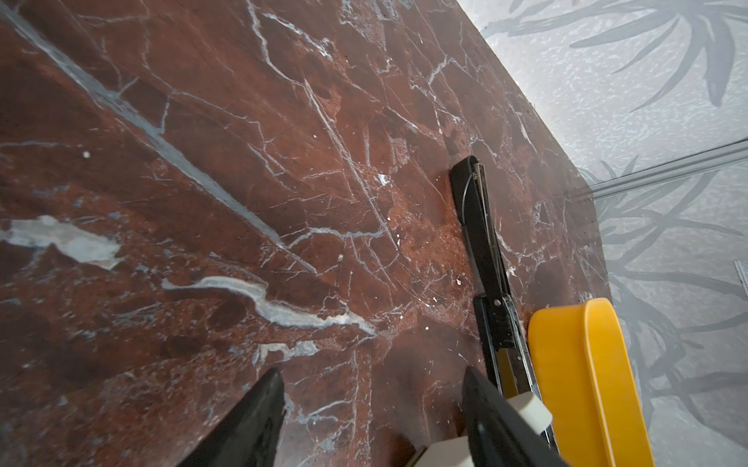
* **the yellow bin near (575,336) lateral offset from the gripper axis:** Right: 21.8cm
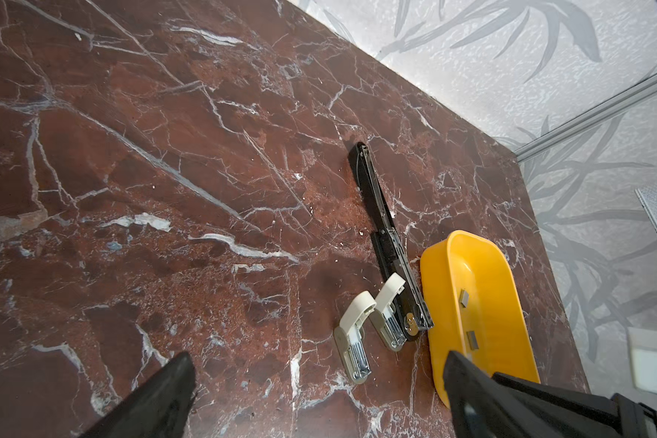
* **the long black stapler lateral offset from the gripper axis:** Right: 12.6cm
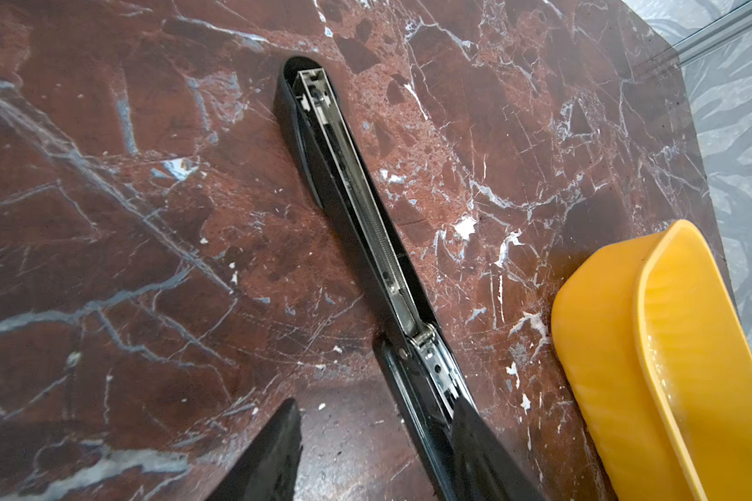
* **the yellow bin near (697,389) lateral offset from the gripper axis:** Right: 30.8cm
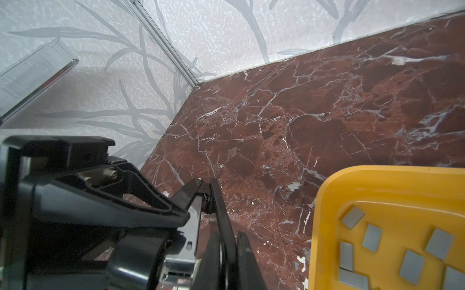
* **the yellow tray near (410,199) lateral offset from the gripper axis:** Right: 21.4cm
